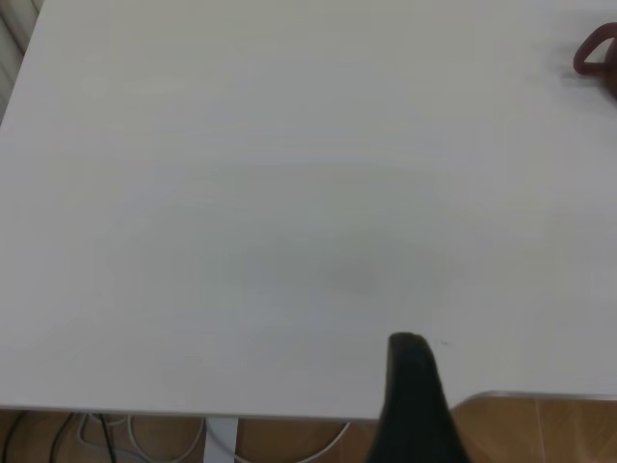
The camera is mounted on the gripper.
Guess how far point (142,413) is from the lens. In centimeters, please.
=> Roughly 43.6 cm from the viewpoint.
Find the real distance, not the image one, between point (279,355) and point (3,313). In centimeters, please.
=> Estimated: 22.1 cm.
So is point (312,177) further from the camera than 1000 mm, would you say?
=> no
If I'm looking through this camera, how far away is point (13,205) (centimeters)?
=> Estimated at 51.3 cm.
